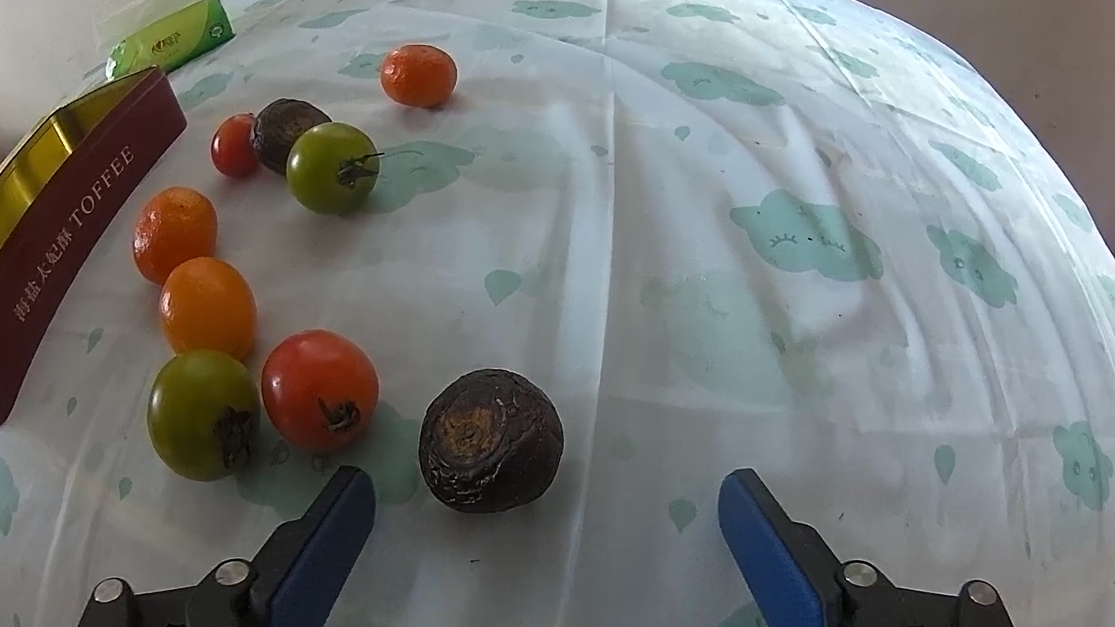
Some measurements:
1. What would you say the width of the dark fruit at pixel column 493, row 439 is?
3.5 centimetres
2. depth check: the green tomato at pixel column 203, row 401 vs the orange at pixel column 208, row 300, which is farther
The orange
